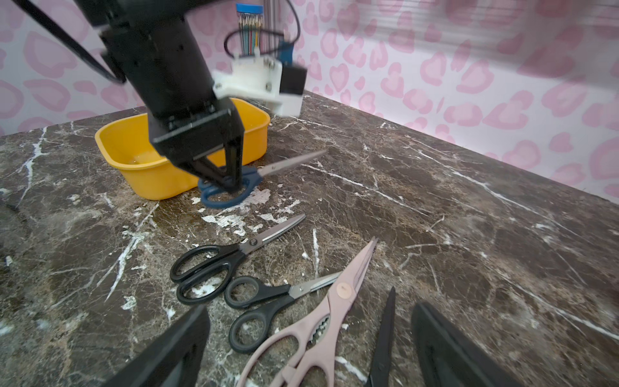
Input: find the forward offset of the yellow storage box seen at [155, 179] from the fingertips along the gripper's pointing direction
Use centimeters. Round it.
Output: 20 centimeters.
Input: Please say if the small scissors seen at [263, 313] is on the left or right of the tool.
Output: Left.
Input: Could you work out how far sideways the hand must move to line up with the yellow storage box (centimeters)? Round it.
Output: Left 20 centimeters.
Input: Figure out the distance from the fingertips to the black scissors seen at [230, 254]. Use centimeters. Round it.
Output: 18 centimeters.
Input: distance camera the small scissors seen at [263, 313]
Use centimeters. Round it.
Output: 21 centimeters.
